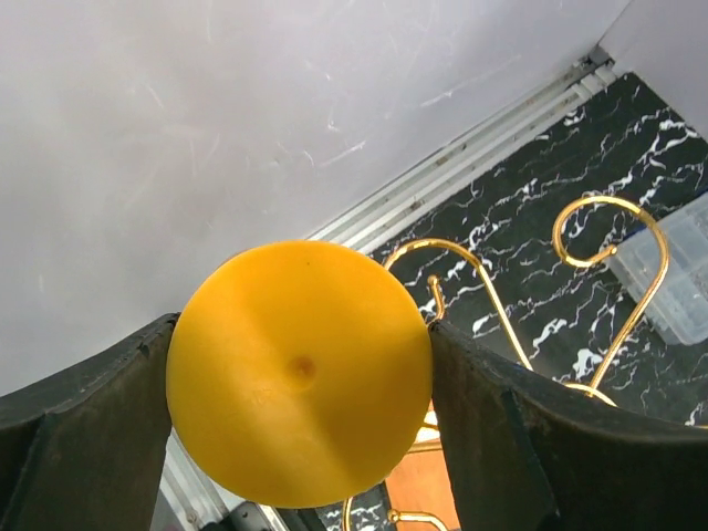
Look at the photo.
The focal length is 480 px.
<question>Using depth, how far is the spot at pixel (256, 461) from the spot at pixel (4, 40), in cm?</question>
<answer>Close to 18.3 cm.</answer>
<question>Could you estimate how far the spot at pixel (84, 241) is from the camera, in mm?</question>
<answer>313 mm or so.</answer>
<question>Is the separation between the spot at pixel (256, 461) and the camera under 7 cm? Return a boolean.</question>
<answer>false</answer>
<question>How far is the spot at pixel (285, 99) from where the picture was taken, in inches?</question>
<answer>I'd estimate 13.1 in.</answer>
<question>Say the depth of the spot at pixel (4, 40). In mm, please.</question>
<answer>It's 172 mm away.</answer>
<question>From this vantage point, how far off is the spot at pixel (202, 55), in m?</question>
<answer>The camera is 0.249 m from the spot at pixel (202, 55).</answer>
